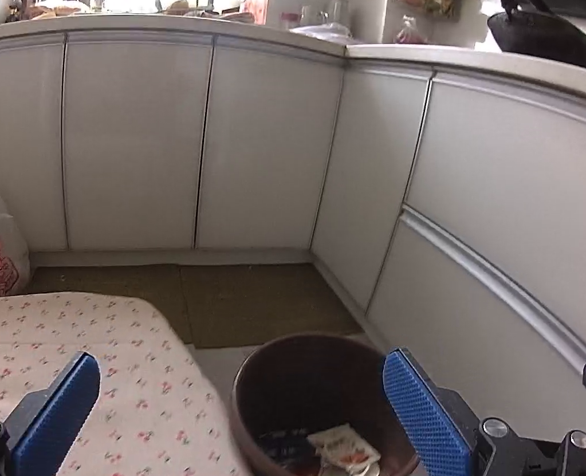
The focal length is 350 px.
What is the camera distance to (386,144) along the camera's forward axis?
0.84 m

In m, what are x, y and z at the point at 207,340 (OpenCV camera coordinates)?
(-0.209, 0.255, 0.834)

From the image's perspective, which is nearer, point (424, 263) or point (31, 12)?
point (424, 263)

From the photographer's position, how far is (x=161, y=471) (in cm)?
28.1

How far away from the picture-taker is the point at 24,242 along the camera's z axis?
2.663 ft

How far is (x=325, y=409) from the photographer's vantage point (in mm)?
527

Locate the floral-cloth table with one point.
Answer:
[20,394]

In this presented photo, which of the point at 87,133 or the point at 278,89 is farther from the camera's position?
the point at 278,89

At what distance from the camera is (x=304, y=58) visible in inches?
36.55

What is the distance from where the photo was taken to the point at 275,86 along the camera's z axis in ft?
3.08

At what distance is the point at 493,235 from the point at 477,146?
165mm

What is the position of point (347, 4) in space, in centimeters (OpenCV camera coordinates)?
(27.7, -101.9, 129.2)

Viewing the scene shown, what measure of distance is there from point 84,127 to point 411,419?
969mm

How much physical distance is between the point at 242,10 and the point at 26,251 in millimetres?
1216

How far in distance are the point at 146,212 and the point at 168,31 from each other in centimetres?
52.1

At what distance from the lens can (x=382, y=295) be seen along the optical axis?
85.3 cm

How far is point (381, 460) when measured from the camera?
0.43 m
